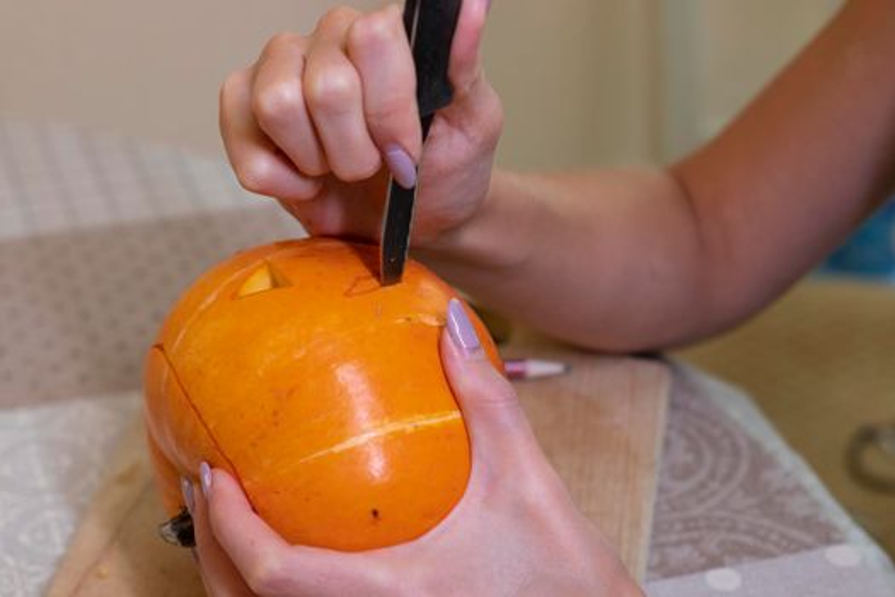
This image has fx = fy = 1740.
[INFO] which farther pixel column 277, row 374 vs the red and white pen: red and white pen
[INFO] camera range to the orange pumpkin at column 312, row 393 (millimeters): 662
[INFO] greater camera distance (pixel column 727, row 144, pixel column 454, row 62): pixel column 727, row 144
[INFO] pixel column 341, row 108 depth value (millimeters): 663
